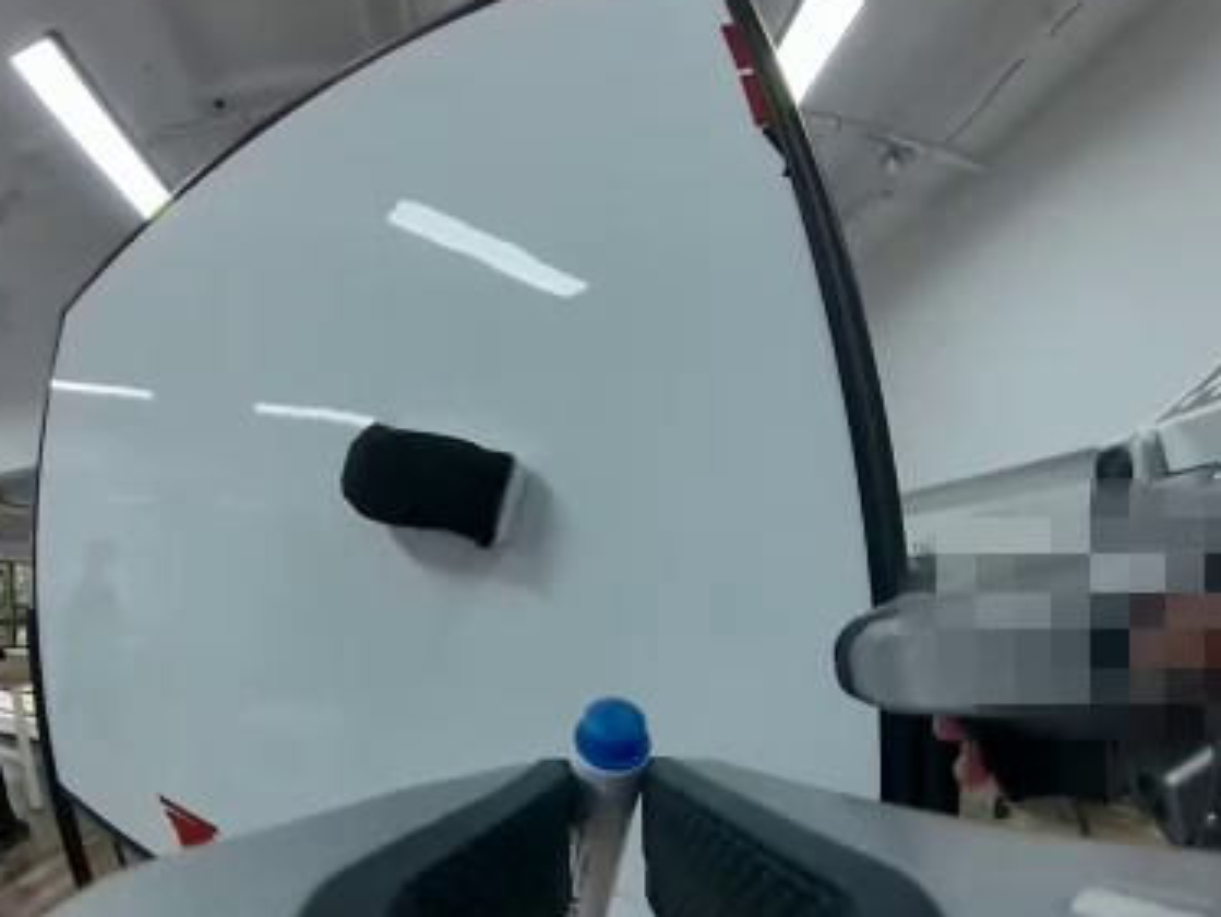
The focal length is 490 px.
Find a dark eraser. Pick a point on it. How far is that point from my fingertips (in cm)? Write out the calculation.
Where the fingertips would meet: pixel (641, 750), depth ≈ 11.0 cm
Dark eraser: pixel (427, 479), depth ≈ 27.3 cm
Forward = object depth - fingertip depth = 27.3 - 11.0 = 16.3 cm
Right of the fingertips ≈ -11.1 cm
Down from the fingertips ≈ -7.9 cm
Straight-line distance = √(forward² + right² + down²) = √(16.3² + (-11.1)² + (-7.9)²) = 21.2 cm
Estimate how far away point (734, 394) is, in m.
0.263
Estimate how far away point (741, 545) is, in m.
0.256
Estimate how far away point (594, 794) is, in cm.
10.9
